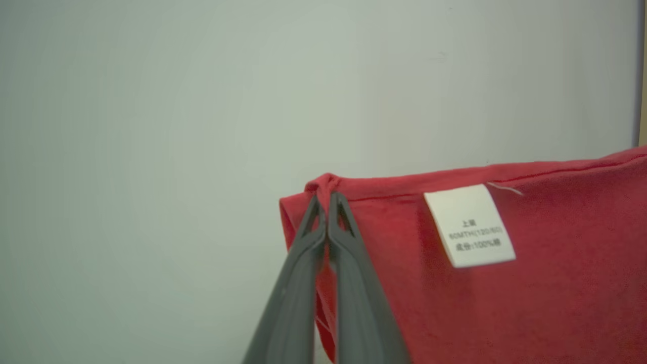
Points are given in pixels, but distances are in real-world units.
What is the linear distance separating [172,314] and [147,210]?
0.201 metres

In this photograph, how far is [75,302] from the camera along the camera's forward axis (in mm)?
407

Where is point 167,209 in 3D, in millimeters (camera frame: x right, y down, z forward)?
(-277, 61, 442)

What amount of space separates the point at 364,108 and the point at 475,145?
0.322 m

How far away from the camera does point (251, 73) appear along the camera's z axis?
494 mm

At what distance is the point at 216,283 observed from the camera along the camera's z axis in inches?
18.55

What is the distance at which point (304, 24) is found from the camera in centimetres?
53.2

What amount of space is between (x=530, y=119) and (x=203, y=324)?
957 mm

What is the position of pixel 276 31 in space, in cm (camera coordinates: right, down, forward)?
(-9.3, -30.2, 51.1)

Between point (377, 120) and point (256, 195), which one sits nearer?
point (256, 195)

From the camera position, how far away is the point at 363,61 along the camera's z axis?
571mm

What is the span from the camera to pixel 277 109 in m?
0.506

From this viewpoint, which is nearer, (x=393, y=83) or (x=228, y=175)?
(x=228, y=175)

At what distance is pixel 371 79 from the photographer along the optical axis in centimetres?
57.5

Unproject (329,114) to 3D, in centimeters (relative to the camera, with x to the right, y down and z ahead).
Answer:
(1.8, -13.4, 54.0)

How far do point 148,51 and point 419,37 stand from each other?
602 millimetres

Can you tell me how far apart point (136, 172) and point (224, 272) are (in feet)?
0.795

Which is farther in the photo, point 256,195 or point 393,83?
point 393,83

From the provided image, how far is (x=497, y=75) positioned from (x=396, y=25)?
0.316m

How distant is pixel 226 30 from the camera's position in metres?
0.481

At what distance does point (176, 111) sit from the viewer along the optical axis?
0.449 meters
